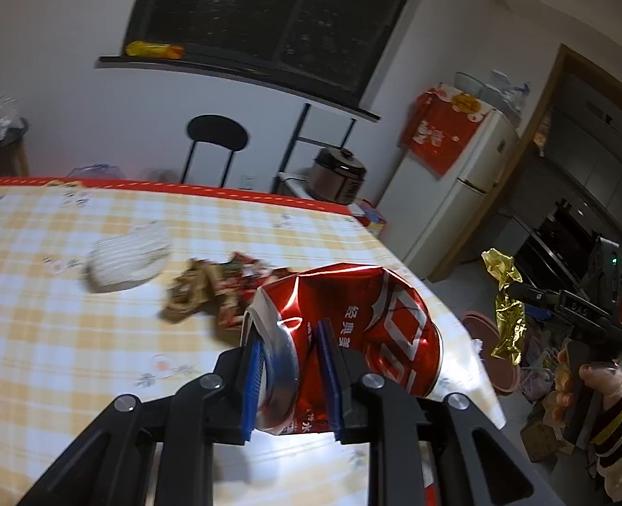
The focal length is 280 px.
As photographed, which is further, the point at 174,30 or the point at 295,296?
the point at 174,30

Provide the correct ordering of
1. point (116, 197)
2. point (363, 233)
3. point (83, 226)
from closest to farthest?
point (83, 226)
point (116, 197)
point (363, 233)

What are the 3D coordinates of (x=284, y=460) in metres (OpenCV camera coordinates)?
(-0.024, 0.213, 0.233)

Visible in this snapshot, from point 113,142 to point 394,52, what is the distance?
63.56 inches

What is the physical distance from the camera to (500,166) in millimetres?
1528

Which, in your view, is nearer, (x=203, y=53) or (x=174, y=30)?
(x=174, y=30)

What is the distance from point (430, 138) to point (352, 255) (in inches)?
55.30

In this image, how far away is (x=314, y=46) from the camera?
1.251m

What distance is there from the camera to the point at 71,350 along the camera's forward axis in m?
0.213

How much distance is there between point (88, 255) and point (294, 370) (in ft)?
1.263

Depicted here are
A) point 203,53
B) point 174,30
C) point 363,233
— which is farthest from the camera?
point 203,53

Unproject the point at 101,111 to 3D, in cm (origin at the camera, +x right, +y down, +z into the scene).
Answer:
(-86.6, -60.9, 83.0)

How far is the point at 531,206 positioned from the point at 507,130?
87.32 inches

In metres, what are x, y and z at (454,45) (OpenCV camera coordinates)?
(1.035, -1.439, 1.379)

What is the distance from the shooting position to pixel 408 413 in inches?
2.40

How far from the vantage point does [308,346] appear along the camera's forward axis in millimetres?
103

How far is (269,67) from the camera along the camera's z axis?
1.218m

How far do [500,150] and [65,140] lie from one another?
232.4 centimetres

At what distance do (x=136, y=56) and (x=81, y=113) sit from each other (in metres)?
0.333

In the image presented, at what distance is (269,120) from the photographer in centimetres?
131.5

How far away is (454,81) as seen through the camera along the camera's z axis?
1.555 meters

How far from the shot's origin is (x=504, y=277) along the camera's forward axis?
243mm
